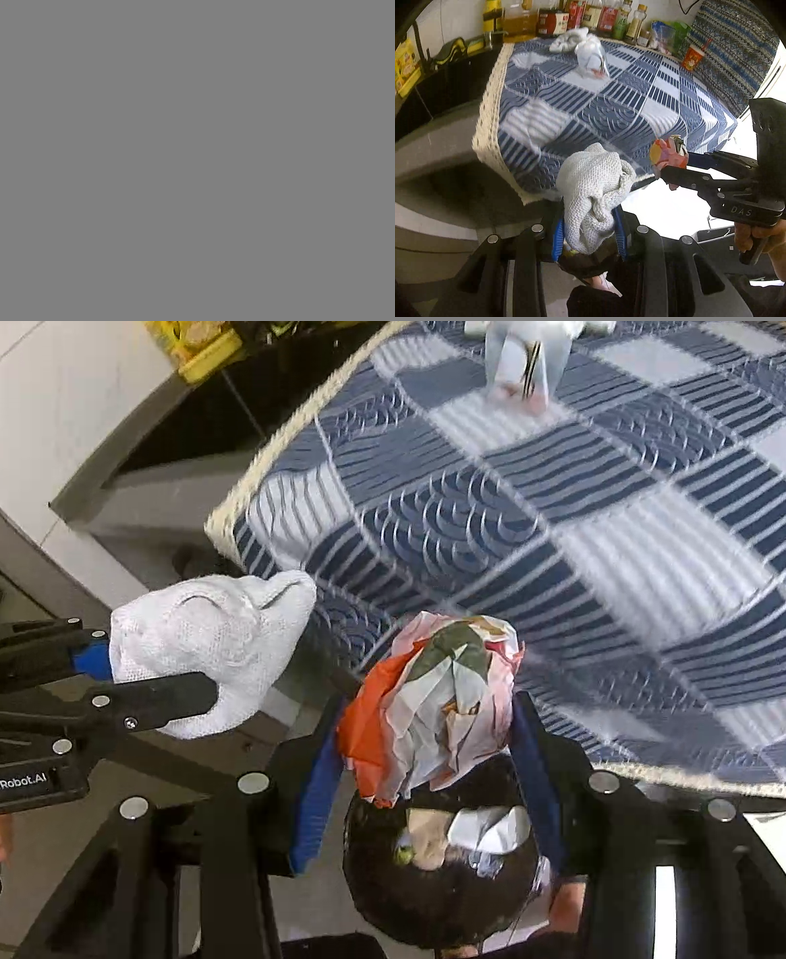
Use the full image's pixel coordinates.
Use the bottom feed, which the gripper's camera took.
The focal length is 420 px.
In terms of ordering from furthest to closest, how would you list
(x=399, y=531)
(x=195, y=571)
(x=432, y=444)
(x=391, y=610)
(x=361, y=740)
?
(x=195, y=571) > (x=391, y=610) > (x=432, y=444) > (x=399, y=531) > (x=361, y=740)

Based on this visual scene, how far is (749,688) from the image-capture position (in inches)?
5.97

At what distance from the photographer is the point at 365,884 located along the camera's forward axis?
442mm

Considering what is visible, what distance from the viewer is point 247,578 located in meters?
0.162

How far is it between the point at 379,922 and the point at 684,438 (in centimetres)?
52.7

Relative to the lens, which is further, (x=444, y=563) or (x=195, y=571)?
(x=195, y=571)

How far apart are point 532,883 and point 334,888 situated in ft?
2.411

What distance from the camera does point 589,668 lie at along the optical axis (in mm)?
211

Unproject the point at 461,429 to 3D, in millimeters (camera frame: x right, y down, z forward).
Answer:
(41, -130, 231)

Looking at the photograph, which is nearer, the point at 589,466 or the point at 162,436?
the point at 589,466

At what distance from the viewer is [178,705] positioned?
5.51 inches

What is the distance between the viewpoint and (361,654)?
1.016 feet

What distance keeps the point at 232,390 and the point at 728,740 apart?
86.8 centimetres

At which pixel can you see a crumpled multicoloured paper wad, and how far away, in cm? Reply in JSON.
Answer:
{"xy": [437, 697], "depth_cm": 10.4}

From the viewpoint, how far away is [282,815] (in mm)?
77

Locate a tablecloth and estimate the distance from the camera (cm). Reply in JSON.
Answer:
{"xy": [666, 535], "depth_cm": 14.8}

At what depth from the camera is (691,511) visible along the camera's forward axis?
0.148 metres

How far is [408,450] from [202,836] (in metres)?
0.232

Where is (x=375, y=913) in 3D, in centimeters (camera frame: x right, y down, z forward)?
(-2.7, 32.2, 41.1)
